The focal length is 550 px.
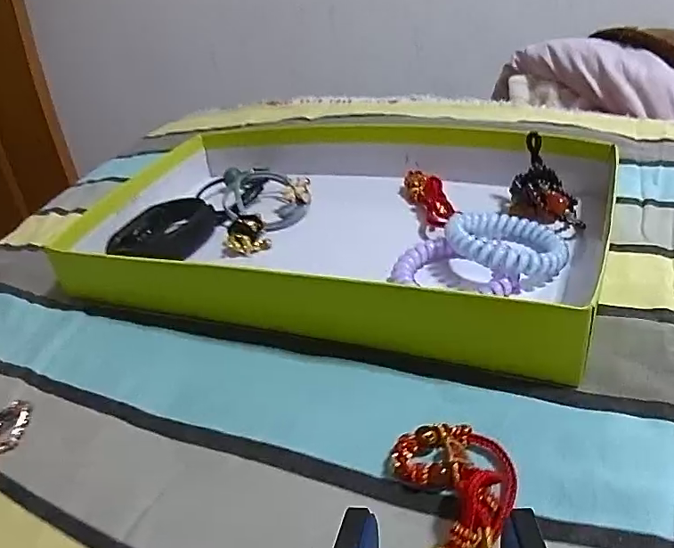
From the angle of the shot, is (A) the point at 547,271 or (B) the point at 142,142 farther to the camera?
(B) the point at 142,142

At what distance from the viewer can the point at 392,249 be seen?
256 mm

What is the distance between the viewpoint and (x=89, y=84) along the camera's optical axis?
126.4 cm

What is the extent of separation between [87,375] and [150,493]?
8.4 centimetres

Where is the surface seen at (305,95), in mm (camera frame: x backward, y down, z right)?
(-1324, -446, -89)

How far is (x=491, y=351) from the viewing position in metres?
0.175

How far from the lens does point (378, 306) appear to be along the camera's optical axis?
18.7 centimetres

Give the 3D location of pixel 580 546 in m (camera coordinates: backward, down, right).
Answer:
(-0.122, 0.071, 0.064)

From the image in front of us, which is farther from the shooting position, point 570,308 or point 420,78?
point 420,78

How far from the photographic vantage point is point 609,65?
54.4cm

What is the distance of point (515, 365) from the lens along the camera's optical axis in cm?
17.4

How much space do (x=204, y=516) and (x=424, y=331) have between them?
0.312 ft

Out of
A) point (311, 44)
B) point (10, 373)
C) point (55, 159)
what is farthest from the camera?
point (311, 44)

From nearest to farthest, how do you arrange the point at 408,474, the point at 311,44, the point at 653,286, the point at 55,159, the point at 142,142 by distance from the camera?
the point at 408,474
the point at 653,286
the point at 142,142
the point at 55,159
the point at 311,44

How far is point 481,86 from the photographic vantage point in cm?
132.0

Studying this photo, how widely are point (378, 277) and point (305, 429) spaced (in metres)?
0.084

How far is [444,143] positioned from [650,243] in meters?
0.128

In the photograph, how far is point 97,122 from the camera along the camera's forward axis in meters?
1.319

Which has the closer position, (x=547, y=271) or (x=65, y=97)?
(x=547, y=271)

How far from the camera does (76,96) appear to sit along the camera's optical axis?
127.6cm

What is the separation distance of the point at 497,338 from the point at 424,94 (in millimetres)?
1263

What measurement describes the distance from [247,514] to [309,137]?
0.248 m

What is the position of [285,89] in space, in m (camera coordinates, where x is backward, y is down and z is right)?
(-1.313, -0.460, -0.139)
